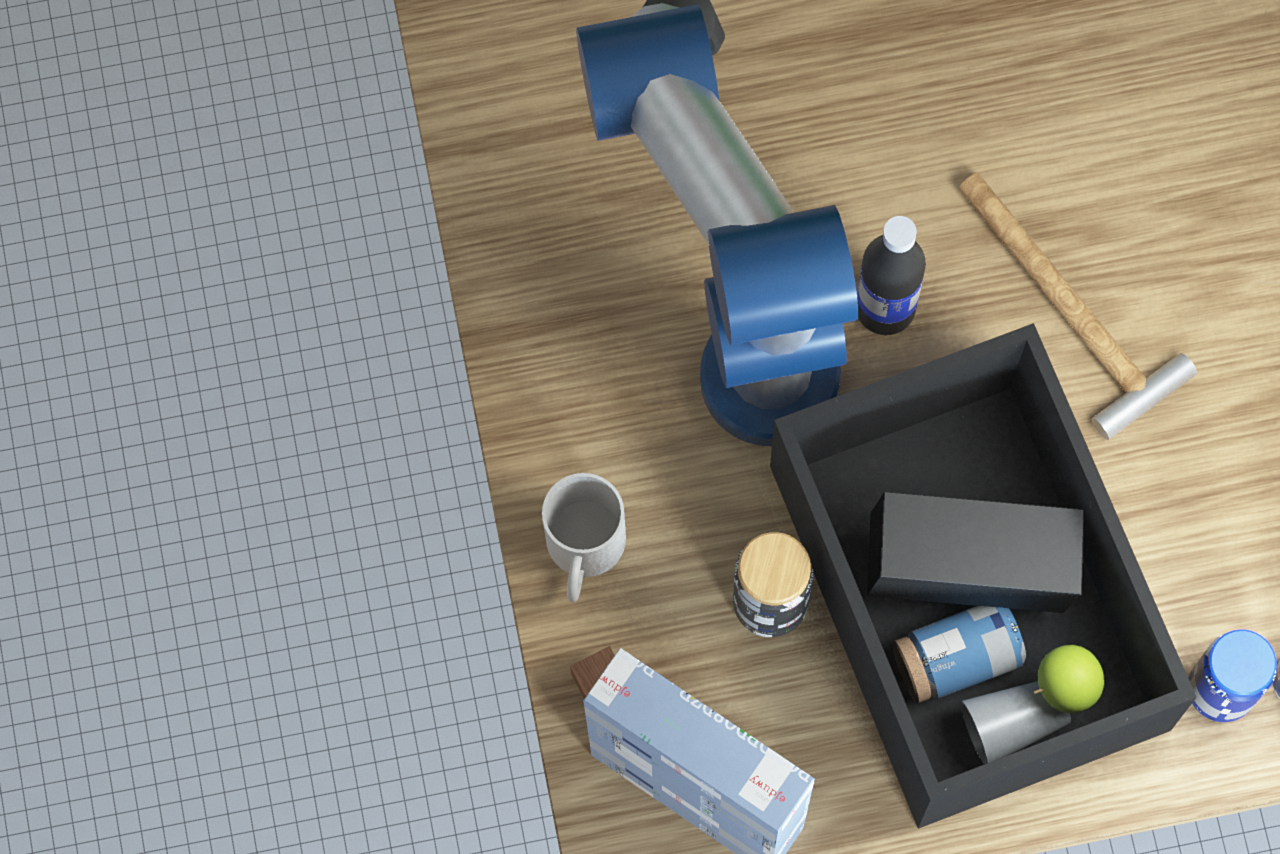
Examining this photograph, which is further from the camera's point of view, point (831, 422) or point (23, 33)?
point (23, 33)

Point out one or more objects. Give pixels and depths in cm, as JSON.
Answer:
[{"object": "box", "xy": [975, 552], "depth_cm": 317.6}, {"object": "bottle", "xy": [891, 278], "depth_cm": 323.0}]

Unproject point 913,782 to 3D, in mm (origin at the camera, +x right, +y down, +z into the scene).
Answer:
(251, 326, 3158)

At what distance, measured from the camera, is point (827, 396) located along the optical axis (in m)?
3.33

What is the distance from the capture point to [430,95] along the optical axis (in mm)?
3453

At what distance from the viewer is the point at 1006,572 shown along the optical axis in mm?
3174

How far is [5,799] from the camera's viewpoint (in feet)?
13.59

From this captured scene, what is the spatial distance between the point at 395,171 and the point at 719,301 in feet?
4.50

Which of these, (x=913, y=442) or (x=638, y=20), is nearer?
(x=638, y=20)

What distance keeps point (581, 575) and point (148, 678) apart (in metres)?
1.05

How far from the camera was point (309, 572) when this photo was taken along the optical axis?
4.21 metres

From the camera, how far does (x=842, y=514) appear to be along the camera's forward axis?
131.11 inches

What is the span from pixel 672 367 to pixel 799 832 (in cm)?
47.5

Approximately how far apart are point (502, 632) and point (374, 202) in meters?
0.58

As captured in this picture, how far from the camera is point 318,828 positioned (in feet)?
13.54

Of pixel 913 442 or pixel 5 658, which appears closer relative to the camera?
pixel 913 442

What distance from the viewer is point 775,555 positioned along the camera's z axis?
10.404 feet

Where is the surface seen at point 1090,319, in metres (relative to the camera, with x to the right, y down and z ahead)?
(0.440, -0.105, 3.356)
